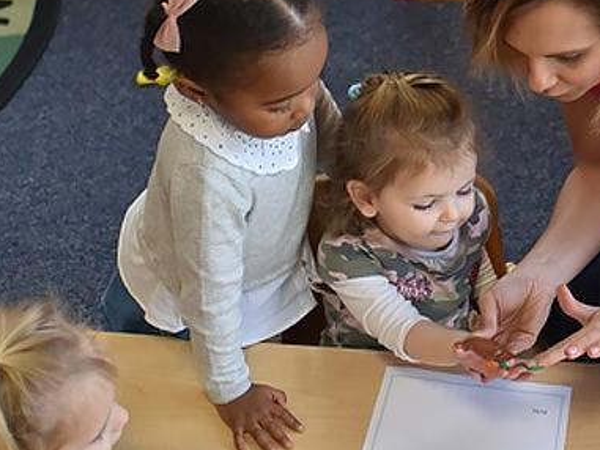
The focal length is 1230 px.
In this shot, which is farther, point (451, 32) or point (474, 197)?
point (451, 32)

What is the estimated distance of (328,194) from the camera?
1.23 meters

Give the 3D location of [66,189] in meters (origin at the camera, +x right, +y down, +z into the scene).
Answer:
(-0.40, -0.06, 2.16)

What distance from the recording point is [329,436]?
1064 mm

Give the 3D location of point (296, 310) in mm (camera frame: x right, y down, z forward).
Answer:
(-3, 89, 1278)

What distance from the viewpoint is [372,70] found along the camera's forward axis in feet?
7.61

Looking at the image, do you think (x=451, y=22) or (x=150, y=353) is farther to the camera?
(x=451, y=22)

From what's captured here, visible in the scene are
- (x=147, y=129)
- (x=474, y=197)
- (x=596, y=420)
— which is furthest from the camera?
(x=147, y=129)

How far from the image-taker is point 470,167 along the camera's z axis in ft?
3.73

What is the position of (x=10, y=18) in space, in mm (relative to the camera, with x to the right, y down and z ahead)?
(-600, -430, 2599)

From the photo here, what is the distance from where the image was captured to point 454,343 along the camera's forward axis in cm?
110

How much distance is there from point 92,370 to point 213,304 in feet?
0.71

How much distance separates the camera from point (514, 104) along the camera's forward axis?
219cm

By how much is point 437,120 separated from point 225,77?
0.20 meters

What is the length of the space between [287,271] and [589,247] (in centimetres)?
33

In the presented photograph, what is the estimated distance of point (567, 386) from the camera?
1076mm

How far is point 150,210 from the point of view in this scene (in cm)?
122

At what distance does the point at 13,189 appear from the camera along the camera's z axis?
217 cm

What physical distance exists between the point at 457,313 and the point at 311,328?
18cm

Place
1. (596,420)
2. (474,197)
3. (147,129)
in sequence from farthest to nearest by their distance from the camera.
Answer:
1. (147,129)
2. (474,197)
3. (596,420)

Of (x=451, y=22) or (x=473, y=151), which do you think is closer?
(x=473, y=151)

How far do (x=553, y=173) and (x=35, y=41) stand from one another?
1.11 metres

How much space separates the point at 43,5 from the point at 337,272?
1.62m
